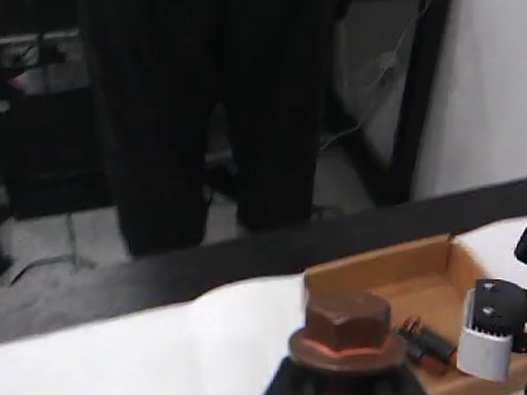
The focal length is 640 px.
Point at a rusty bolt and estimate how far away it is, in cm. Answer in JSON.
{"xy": [346, 337], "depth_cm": 10.0}
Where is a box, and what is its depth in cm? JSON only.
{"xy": [424, 278], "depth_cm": 62.5}
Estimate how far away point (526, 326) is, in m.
0.316
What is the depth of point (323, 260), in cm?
64.3
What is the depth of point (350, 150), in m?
2.090
